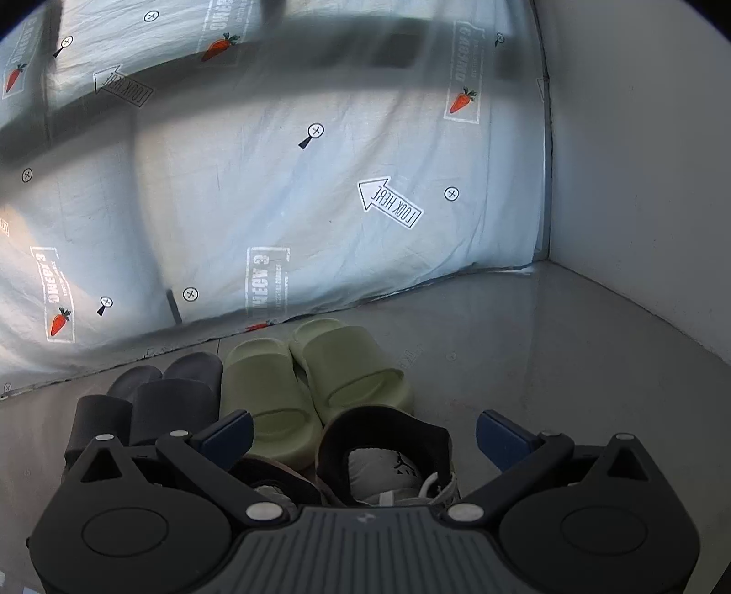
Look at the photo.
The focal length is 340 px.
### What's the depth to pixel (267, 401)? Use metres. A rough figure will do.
around 0.33 metres

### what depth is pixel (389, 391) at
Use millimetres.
around 374 millimetres

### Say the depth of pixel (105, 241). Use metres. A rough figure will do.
around 0.47 metres

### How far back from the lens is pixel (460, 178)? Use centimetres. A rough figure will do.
around 61 centimetres

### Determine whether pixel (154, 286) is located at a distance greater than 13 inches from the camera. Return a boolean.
true

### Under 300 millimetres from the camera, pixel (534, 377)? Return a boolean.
false

